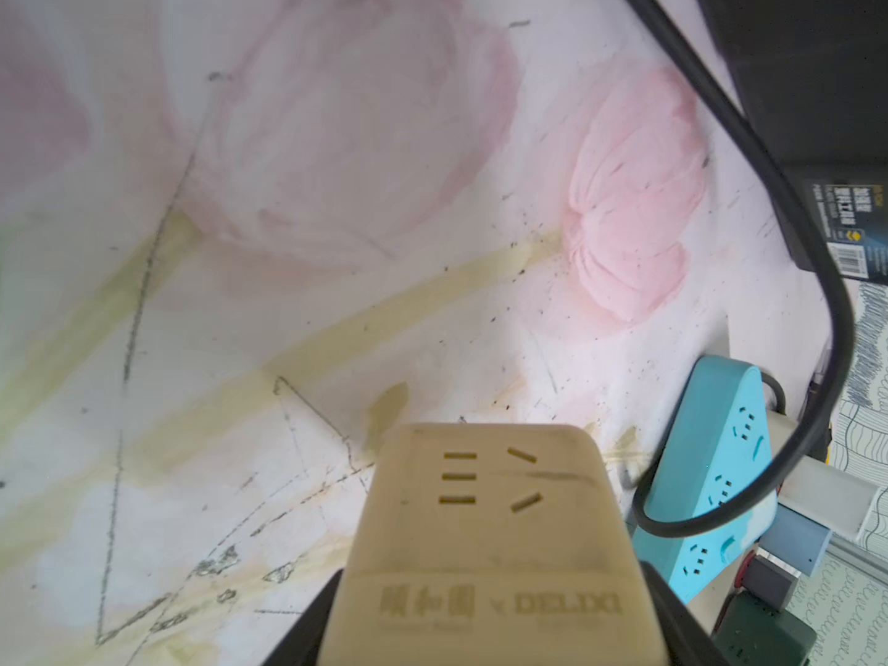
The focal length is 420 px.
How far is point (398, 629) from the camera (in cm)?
6.4
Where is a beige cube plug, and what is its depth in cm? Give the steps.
Pixel: (496, 558)
Opposite edges: (342, 579), (644, 579)
Apparent size = 644 − 342 = 302 px
True size ≈ 5.3 cm
Distance = focal length × true size ÷ apparent size = 420 × 5.3 ÷ 302 = 7.4 cm
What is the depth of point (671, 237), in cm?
21.8
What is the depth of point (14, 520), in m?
0.10
